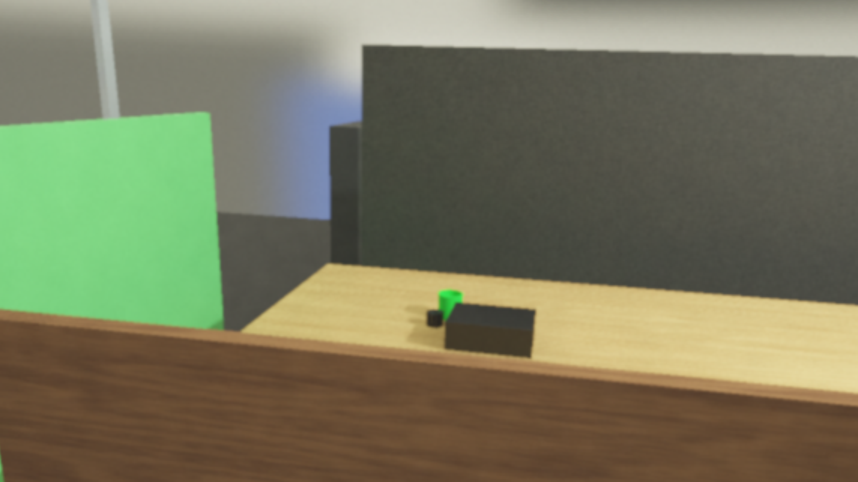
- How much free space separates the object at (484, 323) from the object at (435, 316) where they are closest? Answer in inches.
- 0.6 inches
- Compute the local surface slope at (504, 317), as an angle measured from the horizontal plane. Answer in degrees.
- 0 degrees
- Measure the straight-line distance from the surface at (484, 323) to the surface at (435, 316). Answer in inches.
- 4.3 inches
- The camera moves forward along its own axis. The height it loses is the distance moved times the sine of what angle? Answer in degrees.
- 13 degrees
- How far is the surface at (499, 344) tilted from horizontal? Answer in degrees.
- 90 degrees
